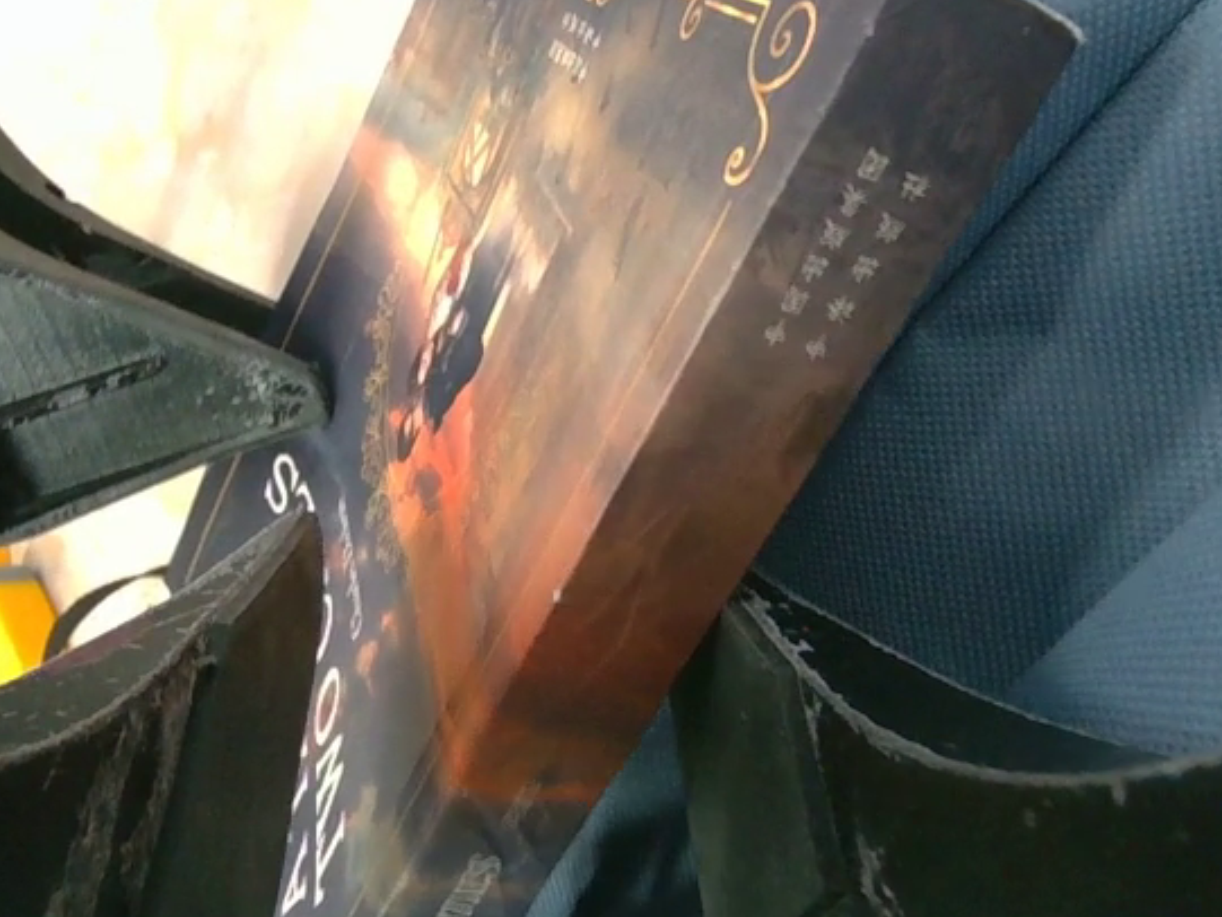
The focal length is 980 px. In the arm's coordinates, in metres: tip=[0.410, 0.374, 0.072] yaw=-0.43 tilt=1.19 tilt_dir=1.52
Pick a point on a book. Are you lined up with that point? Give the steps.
Book: pixel (710, 95)
Where the gripper would land if it went straight down: (489, 531)
Gap right in the image ≈ 0.057 m
Gap up in the image ≈ 0.041 m
Image right, in the arm's axes = (cos(yaw), sin(yaw)) = (cos(-0.43), sin(-0.43)) = (0.909, -0.417)
Image up, in the arm's axes = (-sin(yaw), cos(yaw)) = (0.417, 0.909)
Move = gap right · image right + gap up · image up = 0.057 · (0.909, -0.417) + 0.041 · (0.417, 0.909) = (0.069, 0.014) m
Goal = tip + move = (0.410, 0.374) + (0.069, 0.014) = (0.479, 0.388) m
Distance to move = √(0.069² + 0.014²) = 0.070 m
Lined up (within 0.02 m)? 0.070 ≥ 0.02, so no
